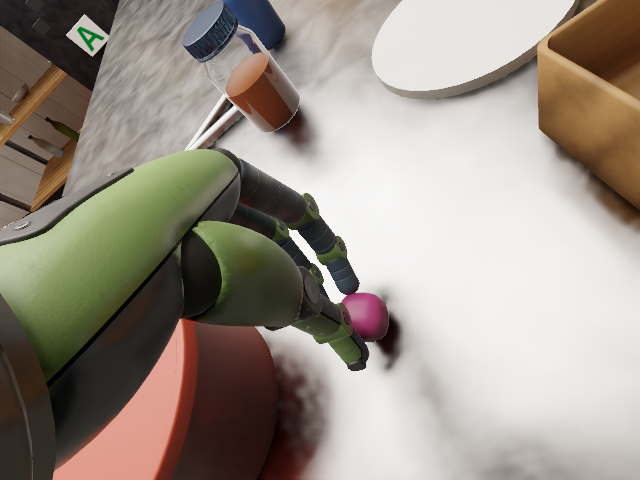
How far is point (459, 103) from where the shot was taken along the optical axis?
0.788 ft

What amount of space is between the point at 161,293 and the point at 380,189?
0.202 meters

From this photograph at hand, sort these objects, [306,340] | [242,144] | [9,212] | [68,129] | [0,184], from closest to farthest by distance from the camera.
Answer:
[306,340], [242,144], [68,129], [0,184], [9,212]

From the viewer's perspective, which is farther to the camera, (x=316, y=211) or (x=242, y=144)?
(x=242, y=144)

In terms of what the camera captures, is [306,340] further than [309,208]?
Yes

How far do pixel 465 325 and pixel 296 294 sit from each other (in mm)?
112

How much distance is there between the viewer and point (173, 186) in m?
0.084

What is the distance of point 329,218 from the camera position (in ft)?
0.852

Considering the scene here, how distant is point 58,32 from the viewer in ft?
4.986

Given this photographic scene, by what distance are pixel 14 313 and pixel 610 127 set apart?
20.2 centimetres

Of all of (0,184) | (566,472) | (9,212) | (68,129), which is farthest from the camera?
(9,212)

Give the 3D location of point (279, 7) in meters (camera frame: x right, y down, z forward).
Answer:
(-0.061, -0.347, 0.487)

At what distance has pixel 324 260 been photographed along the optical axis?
18.9 cm

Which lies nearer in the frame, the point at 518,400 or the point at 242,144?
the point at 518,400

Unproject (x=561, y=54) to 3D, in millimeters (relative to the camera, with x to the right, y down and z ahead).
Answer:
(120, -92, 162)

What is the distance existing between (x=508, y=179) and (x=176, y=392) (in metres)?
0.215

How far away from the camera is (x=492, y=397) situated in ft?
0.516

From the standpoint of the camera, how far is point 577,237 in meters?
0.166

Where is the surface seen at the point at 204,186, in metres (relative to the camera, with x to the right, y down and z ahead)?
(-0.033, -0.015, 0.093)

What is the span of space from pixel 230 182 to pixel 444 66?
223mm

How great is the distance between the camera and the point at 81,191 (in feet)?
0.247

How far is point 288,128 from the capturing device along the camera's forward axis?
0.342 m
